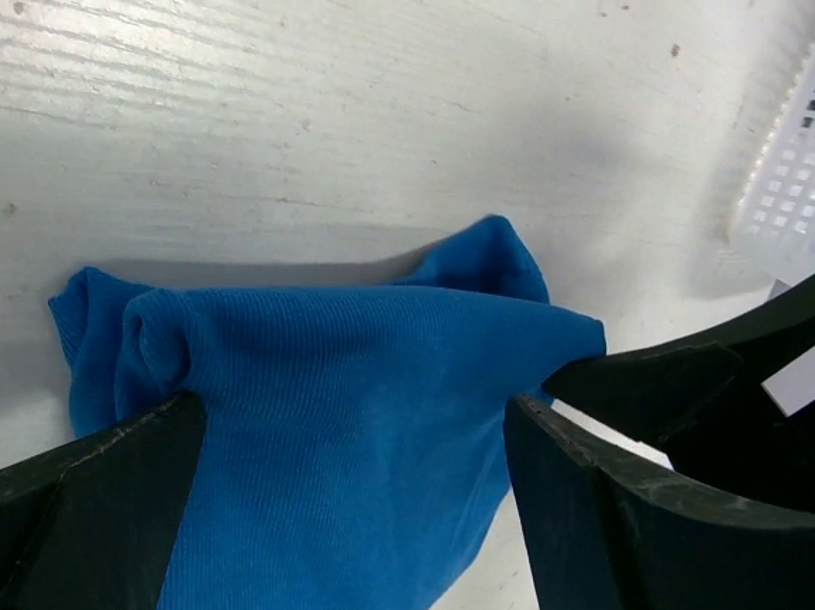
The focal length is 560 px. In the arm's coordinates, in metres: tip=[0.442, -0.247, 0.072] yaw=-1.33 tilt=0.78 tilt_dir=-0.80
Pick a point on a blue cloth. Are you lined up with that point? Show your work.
Blue cloth: pixel (350, 485)
Going straight down, the gripper lands at: (321, 384)
Offset right in the image ~ 0.008 m
Offset up in the image ~ -0.045 m
Image right, in the arm's axes = (cos(yaw), sin(yaw)) = (cos(-1.33), sin(-1.33)) = (0.238, -0.971)
Image up, in the arm's axes = (-sin(yaw), cos(yaw)) = (0.971, 0.238)
Move = offset right * image right + offset up * image up = 0.008 * (0.238, -0.971) + (-0.045) * (0.971, 0.238) = (-0.042, -0.018) m
New position = tip + move = (0.442, -0.247) + (-0.042, -0.018) = (0.400, -0.265) m
Length of the move = sqrt((-0.042)**2 + (-0.018)**2) = 0.046 m
Lined up (within 0.02 m)? 0.046 >= 0.02, so no
